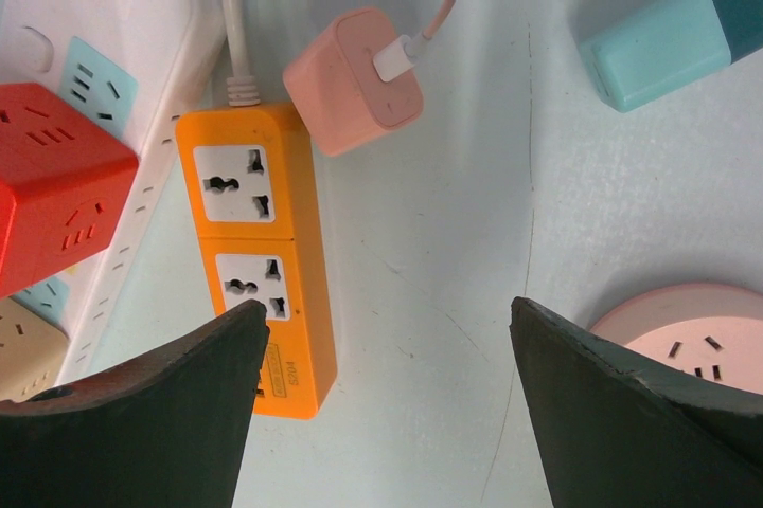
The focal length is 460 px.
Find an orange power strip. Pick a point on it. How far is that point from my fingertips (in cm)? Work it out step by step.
Where the fingertips would meet: at (387, 308), depth ≈ 14.9 cm
Orange power strip: at (260, 264), depth ≈ 21.0 cm
Ahead = object depth − fingertip depth = 21.0 − 14.9 = 6.1 cm
Right of the fingertips ≈ -5.9 cm
Down from the fingertips ≈ -1.3 cm
Total distance = √(ahead² + right² + down²) = √(6.1² + (-5.9)² + (-1.3)²) = 8.6 cm
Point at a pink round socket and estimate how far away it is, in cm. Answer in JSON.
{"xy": [716, 339], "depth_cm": 17.8}
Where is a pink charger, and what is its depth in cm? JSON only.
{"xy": [352, 82], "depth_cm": 15.6}
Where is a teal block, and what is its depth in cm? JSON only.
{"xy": [668, 48], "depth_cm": 13.5}
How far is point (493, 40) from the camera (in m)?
0.18
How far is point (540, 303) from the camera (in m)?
0.22
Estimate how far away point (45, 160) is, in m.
0.17
